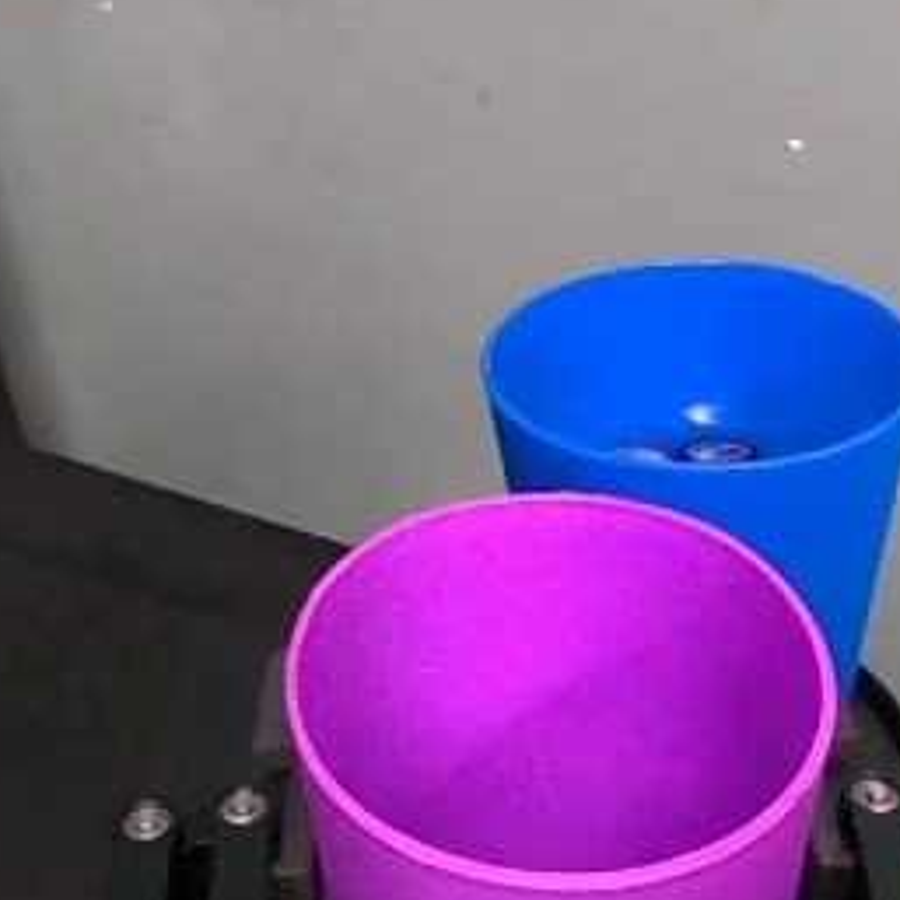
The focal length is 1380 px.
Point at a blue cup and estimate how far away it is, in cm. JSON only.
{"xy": [740, 393], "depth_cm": 23.1}
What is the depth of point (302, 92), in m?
0.735
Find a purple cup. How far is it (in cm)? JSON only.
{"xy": [562, 705], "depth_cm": 15.8}
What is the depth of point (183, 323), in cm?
87.4
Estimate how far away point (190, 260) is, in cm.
84.4
